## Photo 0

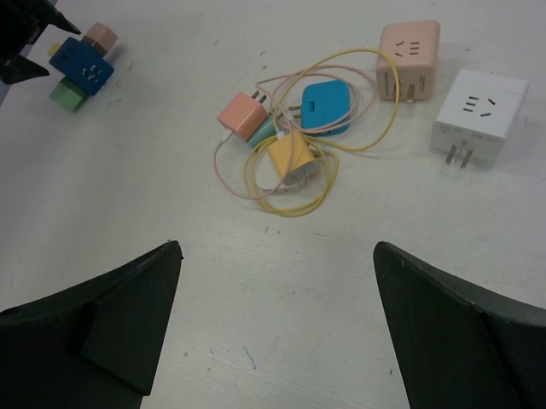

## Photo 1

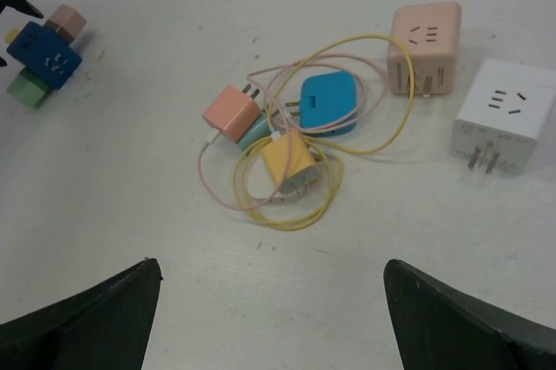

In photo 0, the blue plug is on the left.
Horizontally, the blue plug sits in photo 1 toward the left.
